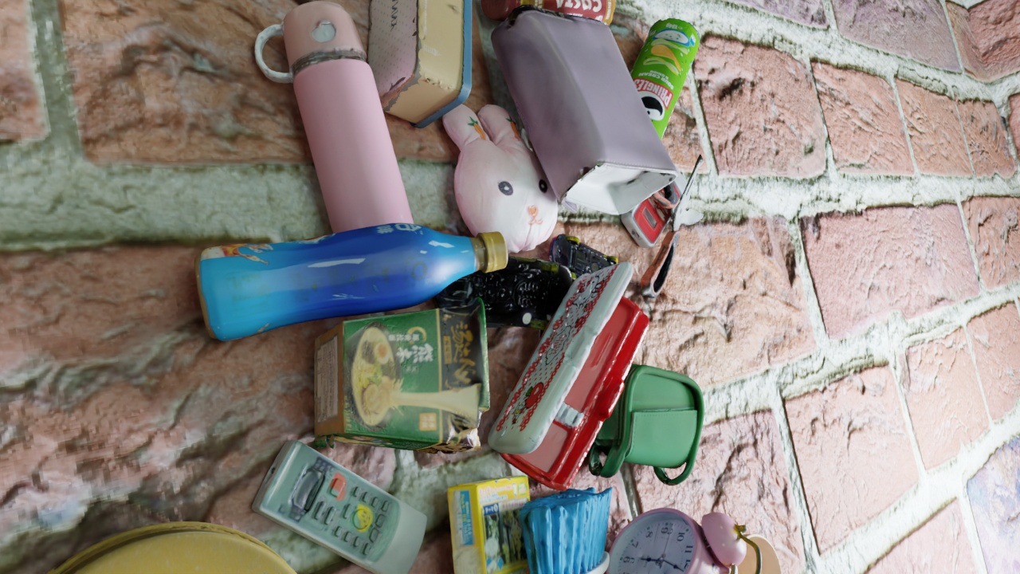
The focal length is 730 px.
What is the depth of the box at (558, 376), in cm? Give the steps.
Opposite edges: (632, 265), (518, 469)
Real span ≈ 21.1 cm
Span in the image = √((632 − 518)² + (469 − 265)²) = 234 px
Distance from the camera = focal length × real span / span in the image = 730 × 21.1 / 234 = 65.8 cm
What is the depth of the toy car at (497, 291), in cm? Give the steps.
Opposite edges: (439, 292), (564, 296)
Real span ≈ 11.6 cm
Span in the image = √((564 − 439)² + (296 − 292)²) = 125 px
Distance from the camera = focal length × real span / span in the image = 730 × 11.6 / 125 = 67.7 cm
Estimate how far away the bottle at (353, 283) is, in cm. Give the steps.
Opposite edges: (199, 297), (507, 246)
Real span ≈ 22.7 cm
Span in the image = √((507 − 199)² + (297 − 246)²) = 312 px
Distance from the camera = focal length × real span / span in the image = 730 × 22.7 / 312 = 53.1 cm
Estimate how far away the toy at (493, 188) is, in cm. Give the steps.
Opposite edges: (460, 105), (531, 250)
Real span ≈ 15.7 cm
Span in the image = √((531 − 460)² + (250 − 105)²) = 161 px
Distance from the camera = focal length × real span / span in the image = 730 × 15.7 / 161 = 71.2 cm
